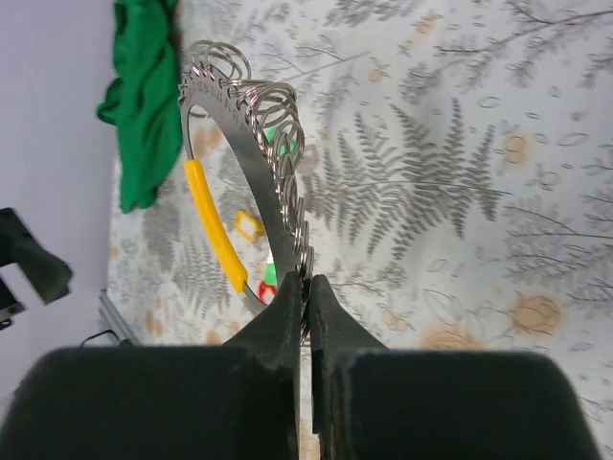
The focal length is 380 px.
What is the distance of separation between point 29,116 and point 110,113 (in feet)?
0.816

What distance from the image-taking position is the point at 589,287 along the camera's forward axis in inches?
6.35

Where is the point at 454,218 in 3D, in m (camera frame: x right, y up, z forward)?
(0.080, 0.009, 0.208)

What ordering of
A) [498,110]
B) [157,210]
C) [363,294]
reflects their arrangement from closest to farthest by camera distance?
[498,110] < [363,294] < [157,210]

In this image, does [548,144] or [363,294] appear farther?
[363,294]

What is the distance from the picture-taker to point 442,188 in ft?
0.697

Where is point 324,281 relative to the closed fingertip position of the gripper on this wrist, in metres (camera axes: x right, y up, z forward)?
(0.006, 0.002, -0.019)

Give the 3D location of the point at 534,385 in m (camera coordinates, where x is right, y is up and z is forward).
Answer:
(0.019, -0.013, 0.032)

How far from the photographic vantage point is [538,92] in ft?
0.576

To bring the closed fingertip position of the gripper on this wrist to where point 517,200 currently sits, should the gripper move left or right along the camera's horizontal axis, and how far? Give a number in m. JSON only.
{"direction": "right", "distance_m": 0.103}

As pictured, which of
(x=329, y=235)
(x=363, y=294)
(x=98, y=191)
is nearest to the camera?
(x=363, y=294)

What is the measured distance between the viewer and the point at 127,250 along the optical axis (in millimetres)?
662

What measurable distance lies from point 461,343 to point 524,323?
0.118 feet

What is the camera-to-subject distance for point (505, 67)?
187mm

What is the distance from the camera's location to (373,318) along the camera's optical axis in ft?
0.823

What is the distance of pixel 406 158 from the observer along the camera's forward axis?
231 mm

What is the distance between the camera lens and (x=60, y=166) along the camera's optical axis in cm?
71.2

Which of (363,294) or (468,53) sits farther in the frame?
(363,294)

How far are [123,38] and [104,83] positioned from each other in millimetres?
251

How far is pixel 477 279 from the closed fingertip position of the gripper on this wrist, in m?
0.102

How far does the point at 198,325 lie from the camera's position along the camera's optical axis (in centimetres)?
44.9

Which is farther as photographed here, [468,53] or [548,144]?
[468,53]

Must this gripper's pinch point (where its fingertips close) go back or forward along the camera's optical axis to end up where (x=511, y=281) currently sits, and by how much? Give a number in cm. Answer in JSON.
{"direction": "forward", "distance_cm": 3.6}

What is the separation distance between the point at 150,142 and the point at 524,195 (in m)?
0.459

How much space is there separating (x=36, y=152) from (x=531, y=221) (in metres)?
0.806

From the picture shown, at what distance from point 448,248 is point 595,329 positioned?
0.247ft

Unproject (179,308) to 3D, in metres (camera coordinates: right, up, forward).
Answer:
(-0.171, -0.097, 0.491)
